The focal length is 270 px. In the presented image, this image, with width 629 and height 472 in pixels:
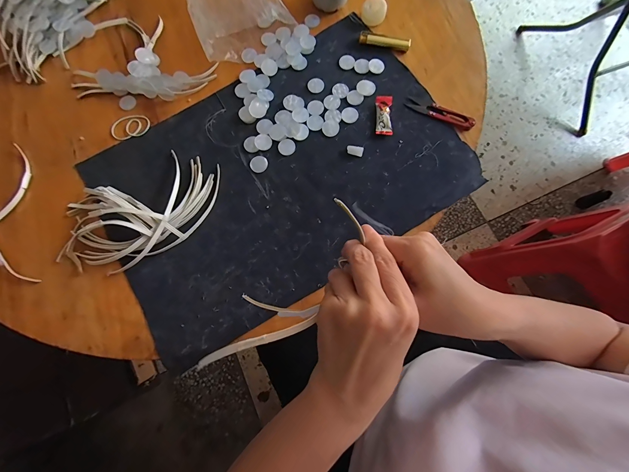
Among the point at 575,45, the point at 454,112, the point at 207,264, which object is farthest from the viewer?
the point at 575,45

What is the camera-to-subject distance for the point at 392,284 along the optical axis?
0.19 meters

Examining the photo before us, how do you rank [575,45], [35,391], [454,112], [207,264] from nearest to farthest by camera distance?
[207,264], [454,112], [35,391], [575,45]

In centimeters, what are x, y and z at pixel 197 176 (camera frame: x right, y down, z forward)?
(-16.9, -8.6, 39.7)

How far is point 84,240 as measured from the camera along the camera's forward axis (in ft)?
1.23

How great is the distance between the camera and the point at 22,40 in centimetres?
42.9

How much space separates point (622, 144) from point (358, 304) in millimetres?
1684

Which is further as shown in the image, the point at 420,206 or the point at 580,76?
the point at 580,76

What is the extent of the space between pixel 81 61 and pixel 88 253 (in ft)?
1.09

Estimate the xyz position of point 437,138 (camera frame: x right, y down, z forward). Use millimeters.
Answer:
(182, -144, 406)

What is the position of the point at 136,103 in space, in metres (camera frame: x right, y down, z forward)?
(-0.283, -0.211, 0.437)

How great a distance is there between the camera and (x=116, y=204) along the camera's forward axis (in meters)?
0.35

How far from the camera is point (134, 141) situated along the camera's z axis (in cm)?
42.2

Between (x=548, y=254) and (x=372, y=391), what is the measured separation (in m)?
0.76

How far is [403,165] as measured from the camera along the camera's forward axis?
39.9 cm

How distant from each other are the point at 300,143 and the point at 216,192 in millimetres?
141

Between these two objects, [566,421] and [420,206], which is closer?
[566,421]

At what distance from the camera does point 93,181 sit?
15.83 inches

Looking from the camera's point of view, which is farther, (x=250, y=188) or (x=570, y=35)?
(x=570, y=35)

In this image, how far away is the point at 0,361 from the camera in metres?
0.51

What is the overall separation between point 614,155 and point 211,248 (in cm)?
164.4

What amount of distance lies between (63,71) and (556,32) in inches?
72.49

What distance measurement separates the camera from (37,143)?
41.9 cm
